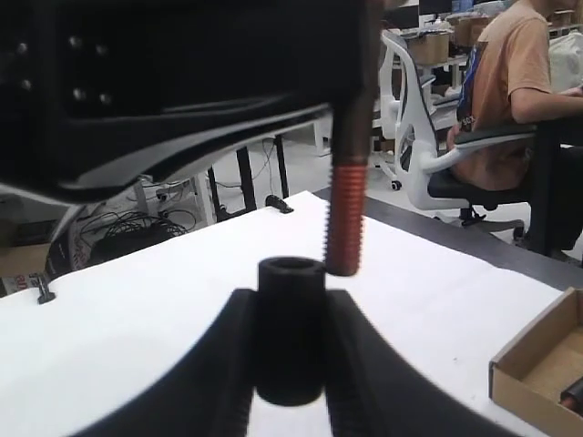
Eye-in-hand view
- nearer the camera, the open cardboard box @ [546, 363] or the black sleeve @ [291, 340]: the black sleeve
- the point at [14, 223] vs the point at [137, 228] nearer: the point at [14, 223]
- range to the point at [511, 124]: 1392 mm
